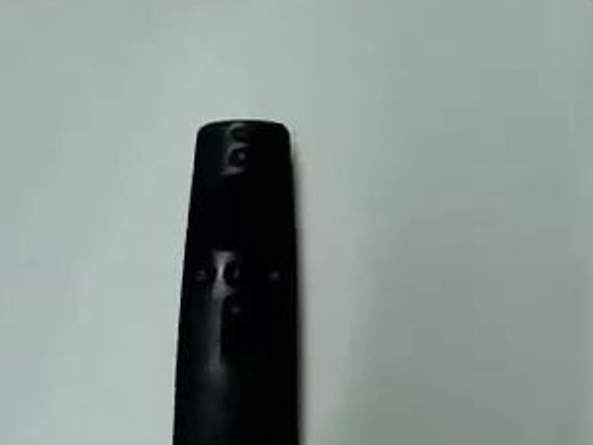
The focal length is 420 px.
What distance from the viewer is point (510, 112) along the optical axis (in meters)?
0.207

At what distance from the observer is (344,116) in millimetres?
192

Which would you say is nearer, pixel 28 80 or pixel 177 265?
pixel 177 265

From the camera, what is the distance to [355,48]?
0.716ft

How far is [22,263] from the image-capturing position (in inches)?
5.74

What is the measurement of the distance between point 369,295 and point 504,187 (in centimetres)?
8.9

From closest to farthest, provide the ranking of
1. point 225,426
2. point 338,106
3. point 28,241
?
point 225,426
point 28,241
point 338,106

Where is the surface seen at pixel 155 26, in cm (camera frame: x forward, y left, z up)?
(22.0, 7.9, 11.8)

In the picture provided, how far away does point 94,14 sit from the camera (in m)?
0.228

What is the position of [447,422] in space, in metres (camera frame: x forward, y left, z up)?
(0.131, -0.056, -0.069)

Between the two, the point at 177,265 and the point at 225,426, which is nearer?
the point at 225,426

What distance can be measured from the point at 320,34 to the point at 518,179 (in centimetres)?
13.0

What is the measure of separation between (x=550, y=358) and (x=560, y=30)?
0.268 meters

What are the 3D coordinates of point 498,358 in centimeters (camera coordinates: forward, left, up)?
(14.3, -8.0, -5.0)

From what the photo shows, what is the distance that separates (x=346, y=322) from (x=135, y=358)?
75 mm

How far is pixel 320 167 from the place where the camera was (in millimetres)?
177

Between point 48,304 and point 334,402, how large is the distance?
11.3 cm

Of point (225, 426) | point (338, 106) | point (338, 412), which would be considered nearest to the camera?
point (225, 426)

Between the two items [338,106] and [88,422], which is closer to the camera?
[88,422]

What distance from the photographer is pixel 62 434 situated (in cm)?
11.7

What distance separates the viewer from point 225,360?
4.46 inches

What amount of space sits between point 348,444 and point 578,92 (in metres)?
0.259

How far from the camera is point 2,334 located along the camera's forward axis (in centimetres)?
13.1
